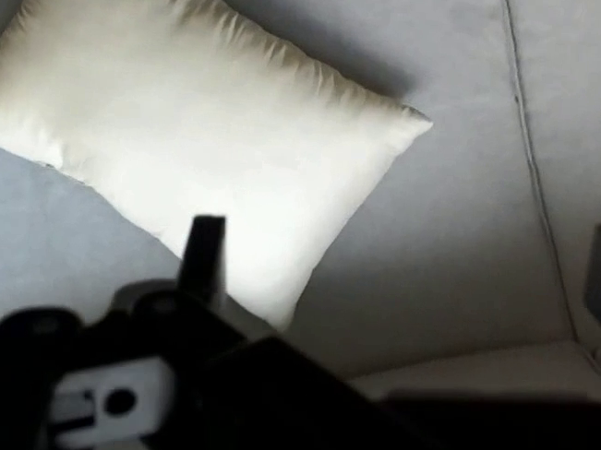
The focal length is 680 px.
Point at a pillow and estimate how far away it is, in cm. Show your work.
Position in the image: (189, 80)
Edges: (18, 11), (345, 222)
Size in pixels = √((345 − 18)² + (222 − 11)²) = 389 px
Actual size ≈ 38.0 cm
Distance from the camera = focal length × actual size / size in pixels = 680 × 38.0 / 389 = 66.4 cm
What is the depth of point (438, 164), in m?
0.782
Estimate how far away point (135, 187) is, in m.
0.653
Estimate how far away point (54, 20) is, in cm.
63.3
